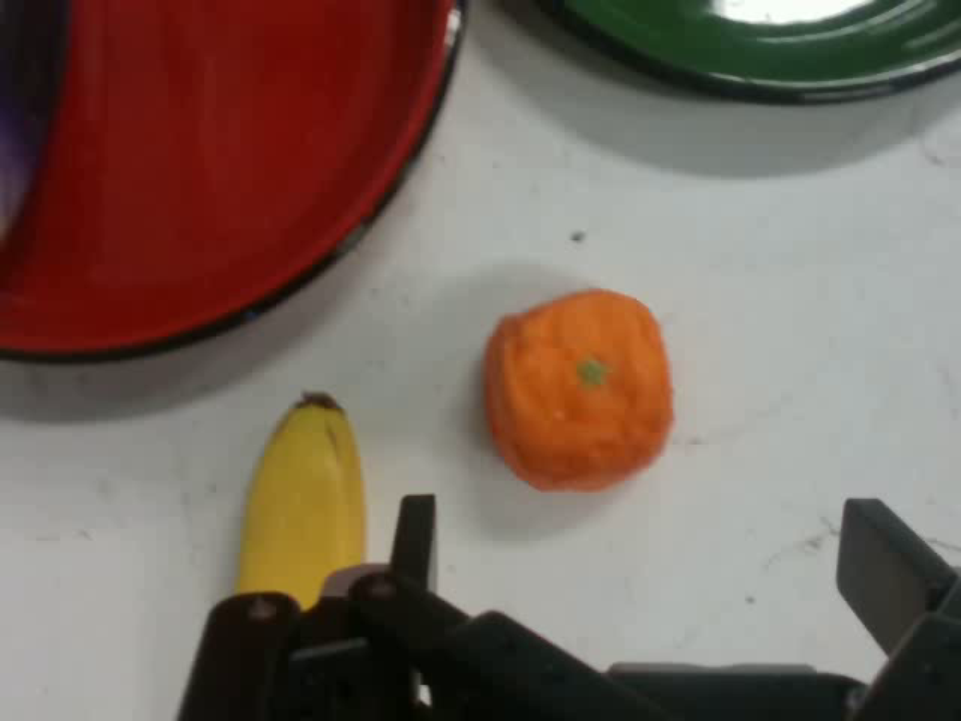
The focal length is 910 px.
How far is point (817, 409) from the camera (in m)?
0.294
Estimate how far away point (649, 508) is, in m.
0.291
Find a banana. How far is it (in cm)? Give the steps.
Location: (305, 532)
Edge pixels: (251, 491), (364, 508)
Size in pixels = sqrt((364 - 251)^2 + (508 - 491)^2) = 114 px
Real size ≈ 3.4 cm
Depth = focal length * real size / size in pixels = 910 * 3.4 / 114 = 27.1 cm
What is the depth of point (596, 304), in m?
0.253
